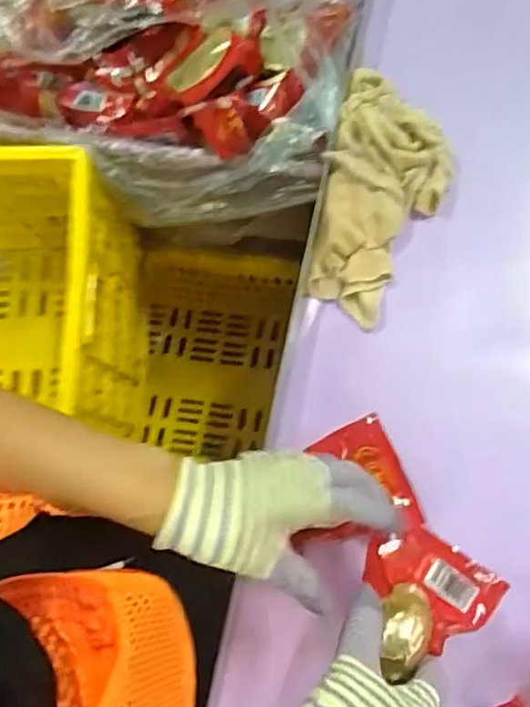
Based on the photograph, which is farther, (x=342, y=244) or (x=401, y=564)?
(x=342, y=244)

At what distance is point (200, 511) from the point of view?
15.85 inches

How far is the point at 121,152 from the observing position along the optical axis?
0.664 meters

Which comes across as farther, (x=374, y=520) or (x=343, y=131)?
(x=343, y=131)

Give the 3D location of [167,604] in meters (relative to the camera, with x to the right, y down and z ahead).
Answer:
(-0.061, 0.167, 0.440)

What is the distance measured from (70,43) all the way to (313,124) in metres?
0.268

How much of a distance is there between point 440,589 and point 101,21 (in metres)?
0.629

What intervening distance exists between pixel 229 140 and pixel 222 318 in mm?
487

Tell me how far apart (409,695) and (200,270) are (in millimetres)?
659

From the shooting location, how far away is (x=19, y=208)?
2.517 feet

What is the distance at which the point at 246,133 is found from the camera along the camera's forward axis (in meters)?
0.608

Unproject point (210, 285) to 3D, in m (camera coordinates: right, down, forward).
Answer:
(-0.078, -0.108, 0.975)

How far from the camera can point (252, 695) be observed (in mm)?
481

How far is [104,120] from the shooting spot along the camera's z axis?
681mm

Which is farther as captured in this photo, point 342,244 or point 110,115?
point 110,115

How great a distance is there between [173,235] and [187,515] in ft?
1.594

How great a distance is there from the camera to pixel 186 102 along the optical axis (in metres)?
0.640

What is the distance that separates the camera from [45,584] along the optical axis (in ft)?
0.913

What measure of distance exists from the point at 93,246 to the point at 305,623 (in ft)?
1.474

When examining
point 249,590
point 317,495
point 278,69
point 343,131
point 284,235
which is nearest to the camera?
point 317,495

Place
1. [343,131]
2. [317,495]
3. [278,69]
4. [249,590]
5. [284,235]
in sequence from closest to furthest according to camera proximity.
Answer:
1. [317,495]
2. [249,590]
3. [343,131]
4. [278,69]
5. [284,235]

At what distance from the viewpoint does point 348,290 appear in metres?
0.560

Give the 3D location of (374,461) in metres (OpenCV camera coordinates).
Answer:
(0.092, 0.087, 0.502)
